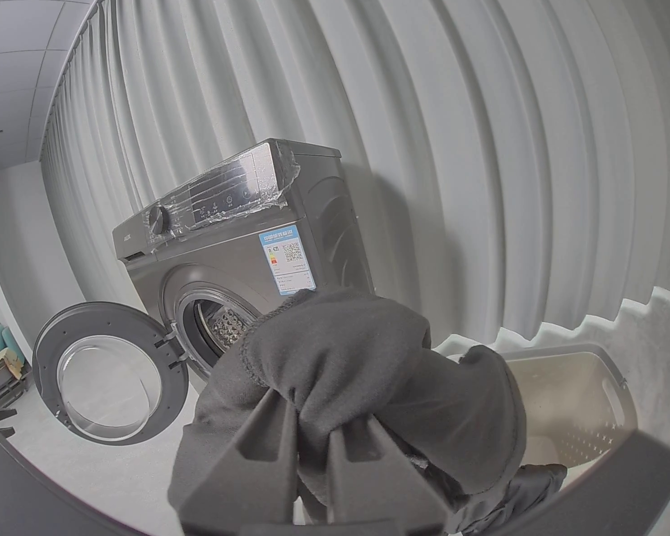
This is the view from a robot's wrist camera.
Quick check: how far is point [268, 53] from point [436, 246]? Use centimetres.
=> 94.5 centimetres
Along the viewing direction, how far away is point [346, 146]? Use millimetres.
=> 723 millimetres
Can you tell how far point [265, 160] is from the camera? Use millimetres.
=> 299 millimetres
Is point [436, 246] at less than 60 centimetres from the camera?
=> No
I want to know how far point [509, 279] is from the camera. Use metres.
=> 0.767 metres
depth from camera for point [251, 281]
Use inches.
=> 15.6 inches
